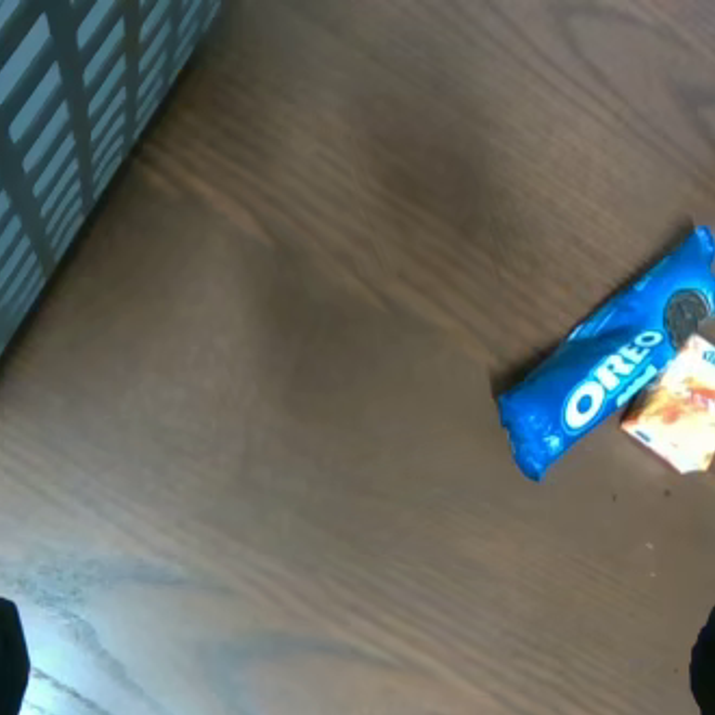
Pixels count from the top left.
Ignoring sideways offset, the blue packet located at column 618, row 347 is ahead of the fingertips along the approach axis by 12.2 inches.
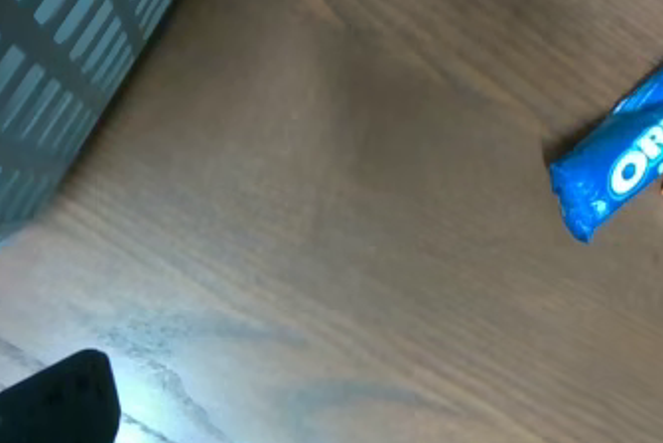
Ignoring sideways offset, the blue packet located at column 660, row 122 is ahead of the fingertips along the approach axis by 12.2 inches.
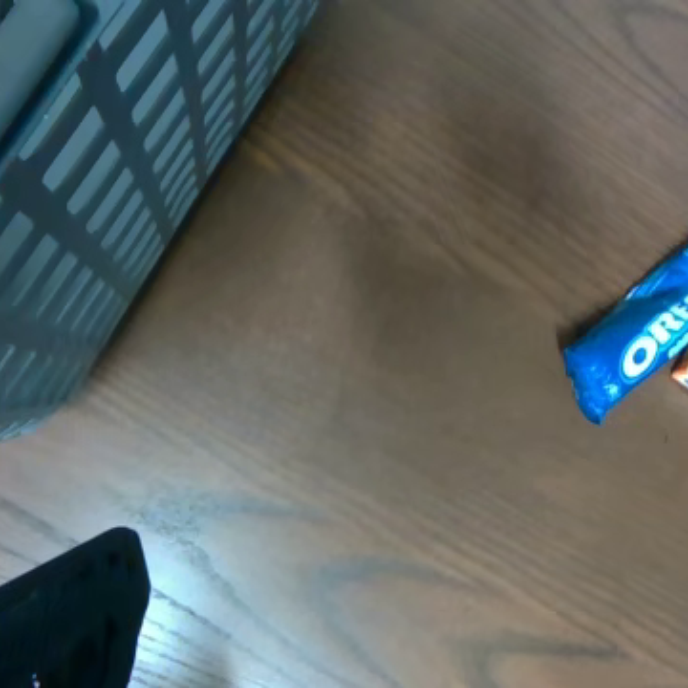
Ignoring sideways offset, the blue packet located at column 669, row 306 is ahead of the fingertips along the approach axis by 12.2 inches.
